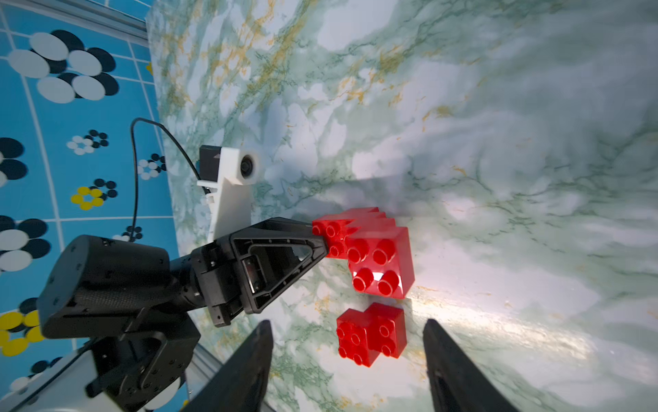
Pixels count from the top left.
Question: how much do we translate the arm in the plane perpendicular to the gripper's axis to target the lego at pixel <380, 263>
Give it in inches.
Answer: 0.8 in to the right, 0.1 in up

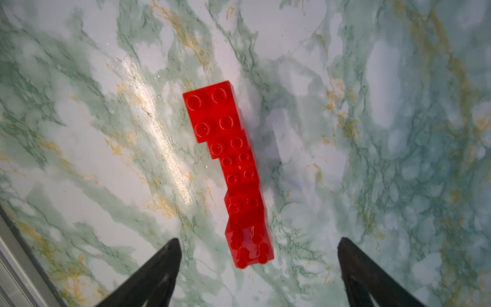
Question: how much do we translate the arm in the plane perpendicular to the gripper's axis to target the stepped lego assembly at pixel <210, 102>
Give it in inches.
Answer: 1.2 in to the left, 2.5 in up

